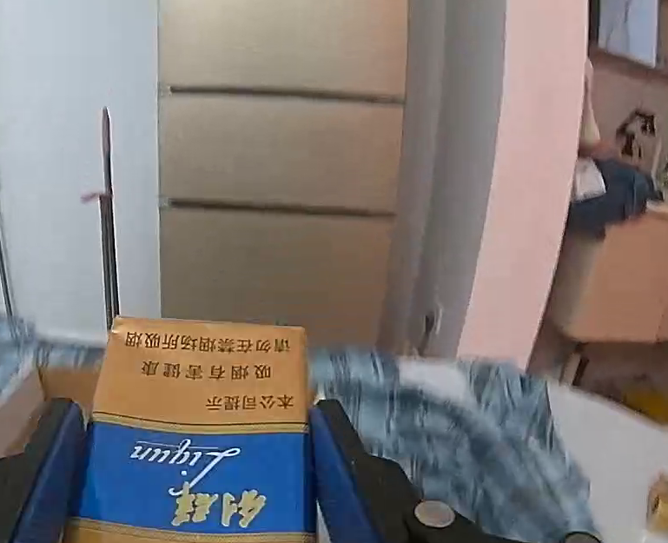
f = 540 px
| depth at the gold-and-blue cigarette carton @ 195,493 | 9.9 cm. |
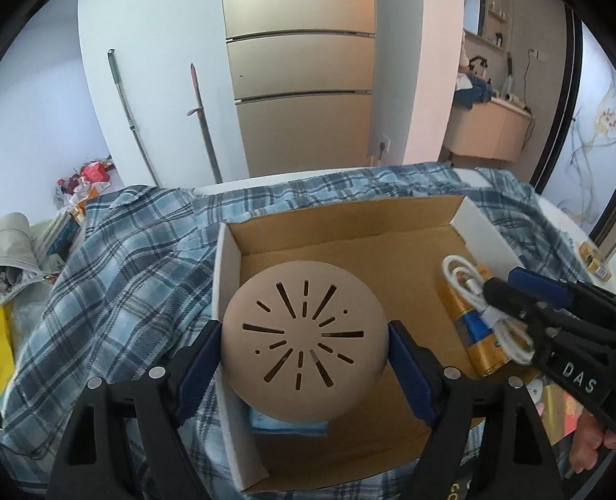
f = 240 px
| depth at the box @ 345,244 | 21.8 cm. |
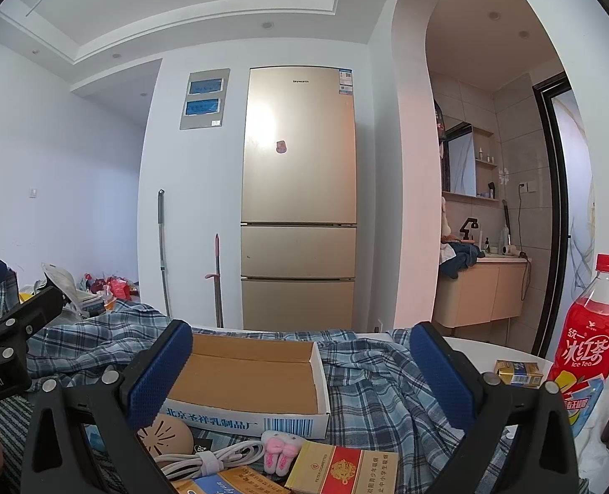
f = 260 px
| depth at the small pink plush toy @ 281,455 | 17.6 cm. |
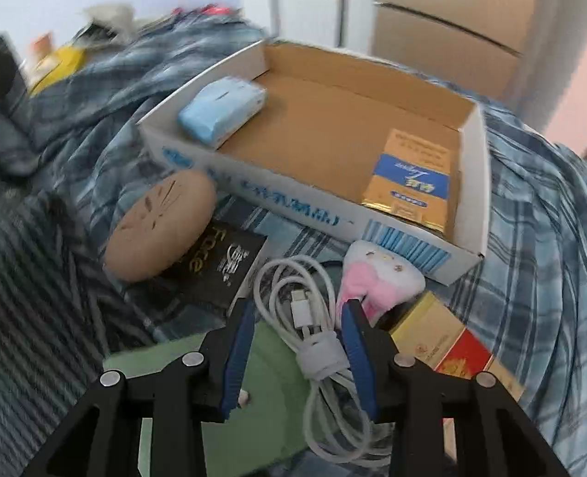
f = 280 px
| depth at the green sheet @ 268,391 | 11.8 cm. |
